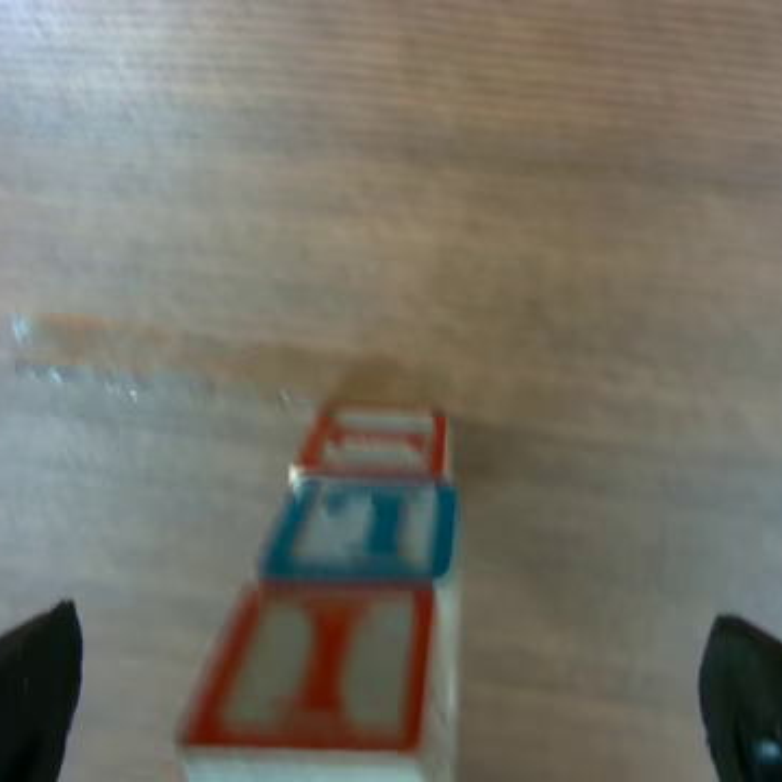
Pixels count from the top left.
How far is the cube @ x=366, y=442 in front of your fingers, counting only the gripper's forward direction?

The cube @ x=366, y=442: 6 cm.

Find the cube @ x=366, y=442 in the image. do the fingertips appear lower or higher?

In the image, the fingertips appear lower than the cube @ x=366, y=442.

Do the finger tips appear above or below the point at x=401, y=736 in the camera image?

The finger tips appear above the point at x=401, y=736 in the camera image.

